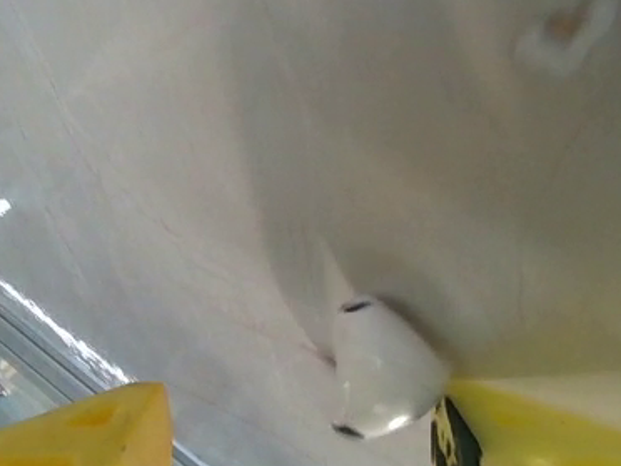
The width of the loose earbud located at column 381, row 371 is 16 millimetres.
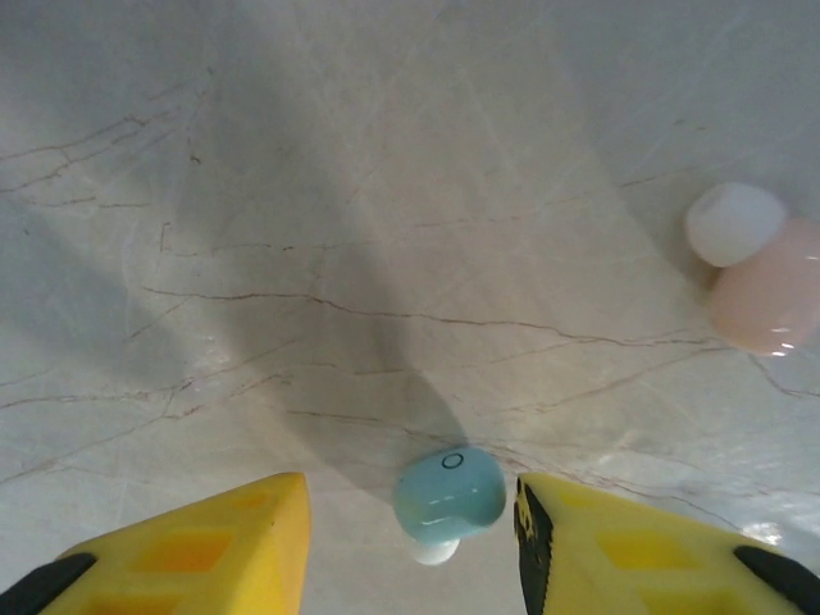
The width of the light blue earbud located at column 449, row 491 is 21 millimetres.
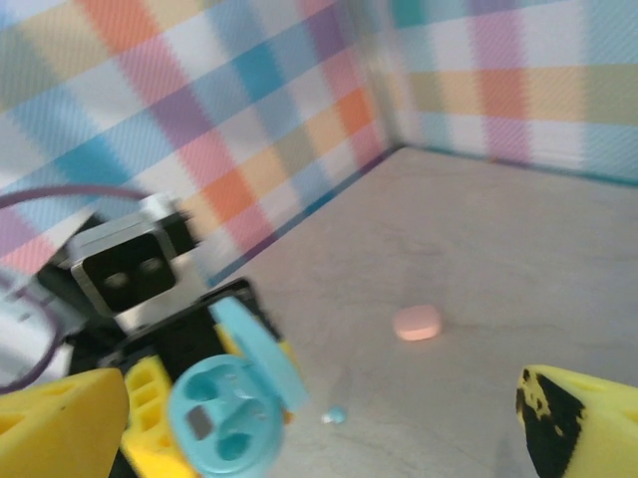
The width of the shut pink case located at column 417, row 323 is 59 millimetres.
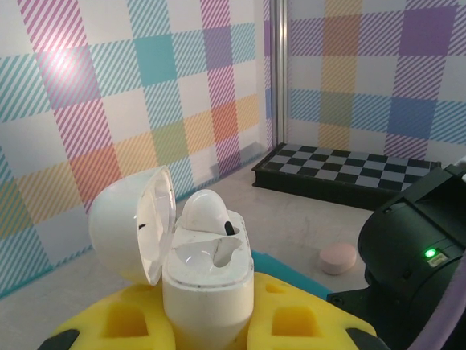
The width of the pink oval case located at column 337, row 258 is 55 millimetres.
